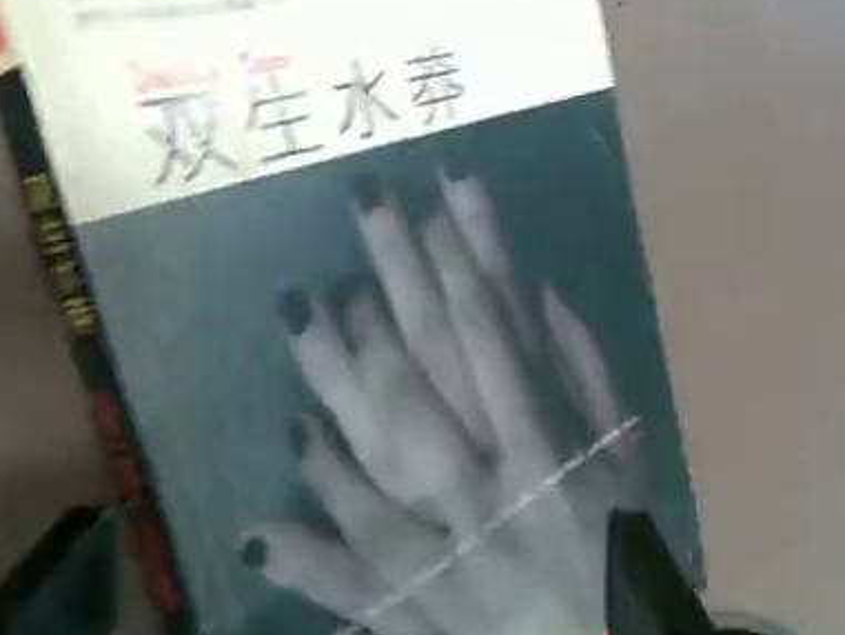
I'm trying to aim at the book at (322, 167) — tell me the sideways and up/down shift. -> Left by 1.1cm, up by 6.3cm
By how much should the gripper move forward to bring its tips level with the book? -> Around 3.6cm
